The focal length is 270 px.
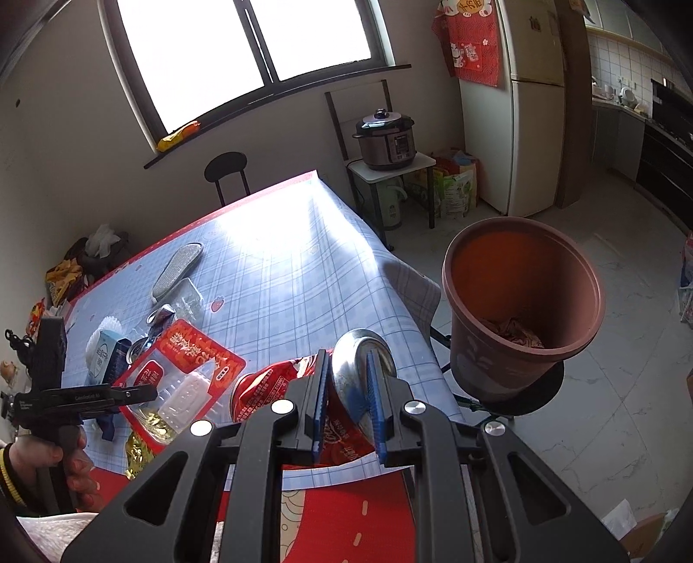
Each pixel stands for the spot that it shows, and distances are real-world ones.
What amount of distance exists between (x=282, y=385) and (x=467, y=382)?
0.399m

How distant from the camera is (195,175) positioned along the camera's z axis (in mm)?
1186

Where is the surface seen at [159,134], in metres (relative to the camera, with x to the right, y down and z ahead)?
(-1.028, -0.852, 1.025)

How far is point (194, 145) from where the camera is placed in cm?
107.9

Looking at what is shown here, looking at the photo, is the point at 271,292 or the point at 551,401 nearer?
the point at 271,292

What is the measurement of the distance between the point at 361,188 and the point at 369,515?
4.920 feet

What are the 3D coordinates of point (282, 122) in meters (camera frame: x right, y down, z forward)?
(-0.331, -0.870, 1.179)

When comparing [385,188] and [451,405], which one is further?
[385,188]

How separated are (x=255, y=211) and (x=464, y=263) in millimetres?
440

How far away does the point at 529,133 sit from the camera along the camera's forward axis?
942mm

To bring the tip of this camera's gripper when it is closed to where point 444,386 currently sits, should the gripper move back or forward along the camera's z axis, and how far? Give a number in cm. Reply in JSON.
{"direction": "forward", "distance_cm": 7.4}

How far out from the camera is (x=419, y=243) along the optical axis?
1.424 metres

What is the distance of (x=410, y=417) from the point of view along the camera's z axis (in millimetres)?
70

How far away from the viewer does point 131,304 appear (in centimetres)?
47.2

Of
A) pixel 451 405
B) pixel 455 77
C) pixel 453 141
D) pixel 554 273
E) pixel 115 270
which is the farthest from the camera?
pixel 453 141

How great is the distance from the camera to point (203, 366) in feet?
0.817

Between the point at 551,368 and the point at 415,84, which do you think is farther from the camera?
the point at 415,84

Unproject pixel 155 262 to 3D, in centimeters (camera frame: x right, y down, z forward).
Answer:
(-49.7, -6.8, 56.9)

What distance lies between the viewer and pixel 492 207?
58.46 inches

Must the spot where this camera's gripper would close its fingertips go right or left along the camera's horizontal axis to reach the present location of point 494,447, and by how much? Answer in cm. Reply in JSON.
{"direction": "right", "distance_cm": 3.9}

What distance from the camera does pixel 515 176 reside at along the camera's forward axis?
1.128m

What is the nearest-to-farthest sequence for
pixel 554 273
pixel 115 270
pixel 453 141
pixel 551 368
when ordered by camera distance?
pixel 554 273, pixel 551 368, pixel 115 270, pixel 453 141

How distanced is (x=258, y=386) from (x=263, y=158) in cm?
142.9

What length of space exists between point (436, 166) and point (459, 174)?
18.9 centimetres

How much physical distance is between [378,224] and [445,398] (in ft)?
4.166

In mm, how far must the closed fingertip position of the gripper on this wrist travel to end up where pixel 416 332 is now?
125

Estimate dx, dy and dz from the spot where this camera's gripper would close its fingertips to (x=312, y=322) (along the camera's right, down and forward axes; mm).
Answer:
(-38, 3, 172)
